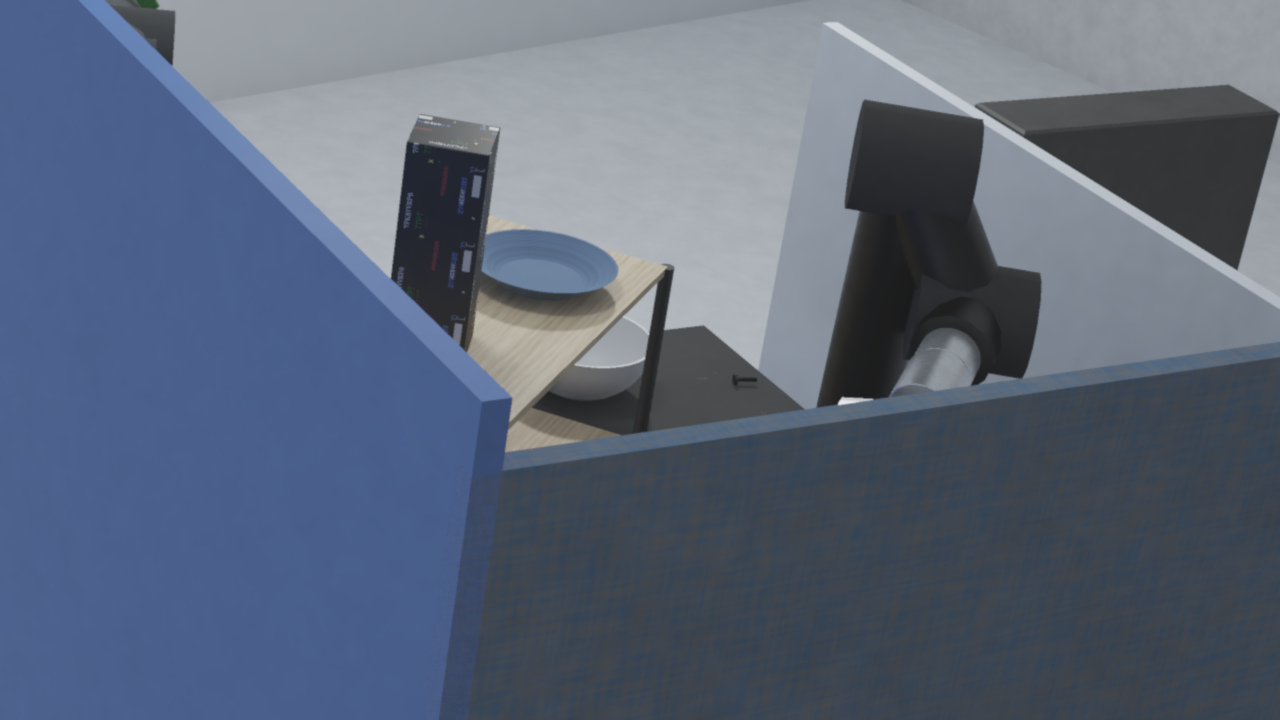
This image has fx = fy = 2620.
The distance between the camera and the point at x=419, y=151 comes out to 2.31 meters.
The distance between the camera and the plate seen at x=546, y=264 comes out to 2.63 meters.
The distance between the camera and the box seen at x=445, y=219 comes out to 2.34 meters.
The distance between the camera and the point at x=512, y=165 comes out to 5.39 meters.
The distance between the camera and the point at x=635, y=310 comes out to 4.84 meters.
